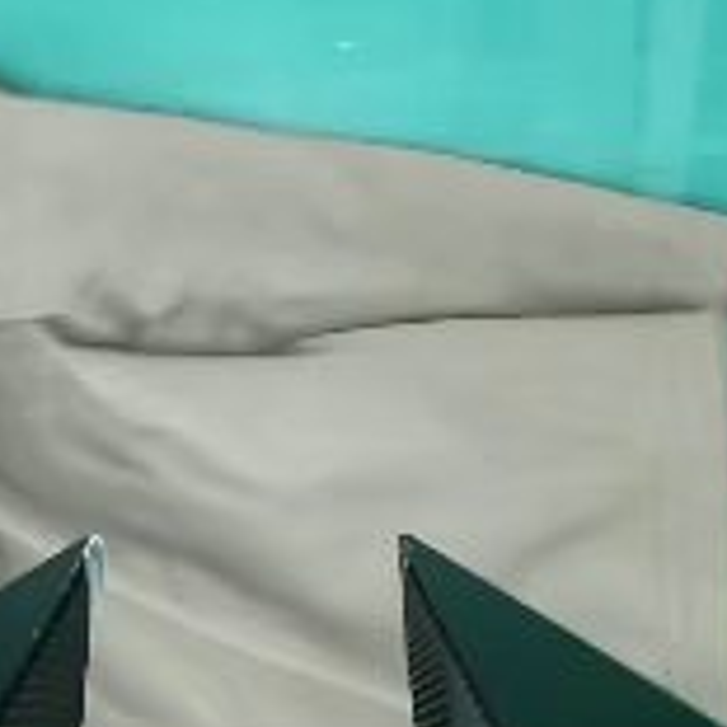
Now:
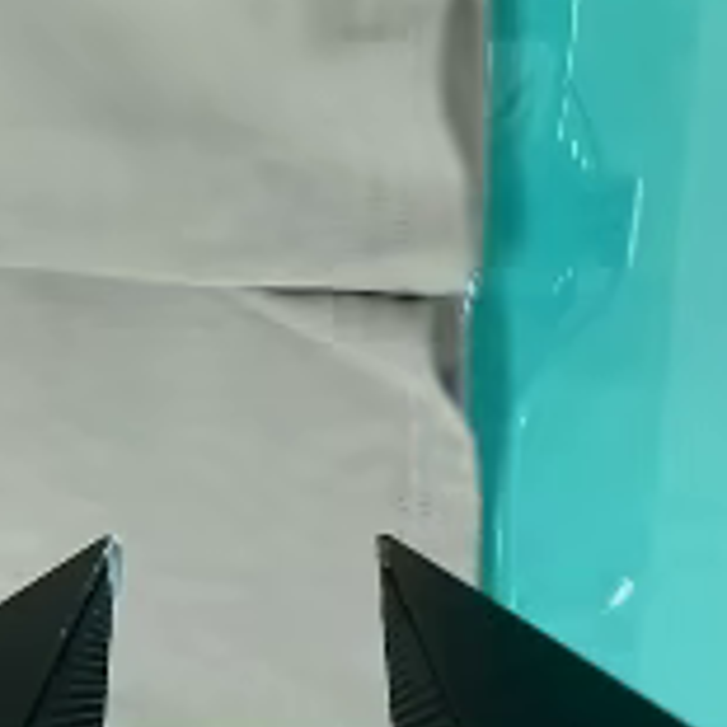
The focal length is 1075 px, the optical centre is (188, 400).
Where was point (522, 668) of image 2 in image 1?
on the gripper
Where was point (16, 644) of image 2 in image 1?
on the gripper
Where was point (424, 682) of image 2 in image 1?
on the gripper
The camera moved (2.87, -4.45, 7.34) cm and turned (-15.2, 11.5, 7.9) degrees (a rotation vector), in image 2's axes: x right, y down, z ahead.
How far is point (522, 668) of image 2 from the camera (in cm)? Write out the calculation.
Match in image 1: it moves with the camera, so can't triangulate
Depth ~ 14.0 cm
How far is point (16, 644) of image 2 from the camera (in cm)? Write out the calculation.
Match in image 1: it moves with the camera, so can't triangulate
Depth ~ 15.1 cm
